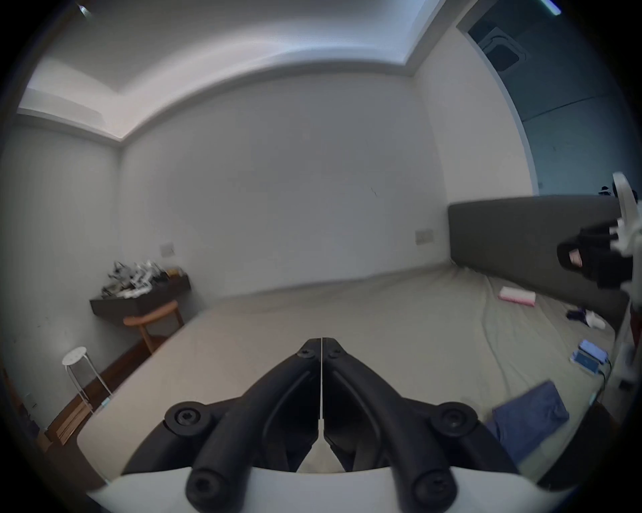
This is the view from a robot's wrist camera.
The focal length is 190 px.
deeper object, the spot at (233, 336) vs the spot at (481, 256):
spot at (481, 256)
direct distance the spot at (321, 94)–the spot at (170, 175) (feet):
5
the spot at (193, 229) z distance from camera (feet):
4
